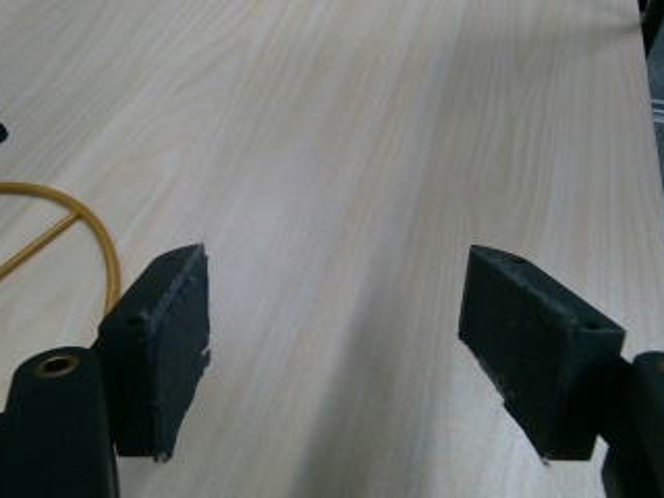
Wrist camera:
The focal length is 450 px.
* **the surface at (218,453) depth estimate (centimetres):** 15.2
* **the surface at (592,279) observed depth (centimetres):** 19.3
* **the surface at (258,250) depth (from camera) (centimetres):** 19.9
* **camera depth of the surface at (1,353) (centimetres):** 17.0
